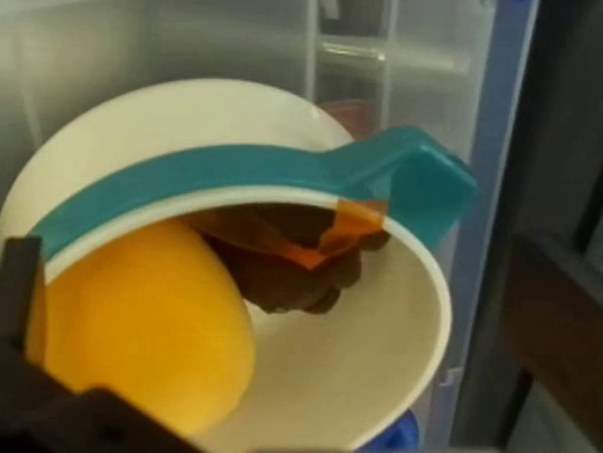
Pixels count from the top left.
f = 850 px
Measure how far the surface at <191, 311> and the surface at <504, 309> are from each other. Use cm. Answer: 8.7cm
Would the surface at <504, 309> be more than 40cm from the camera in this shot? Answer yes or no. Answer: no
Taking depth into account, what's the distance between the surface at <111, 428> and the surface at <286, 35> in cm? Answer: 17.4cm
Camera distance of the surface at <433, 41> in cm? Answer: 26.1cm
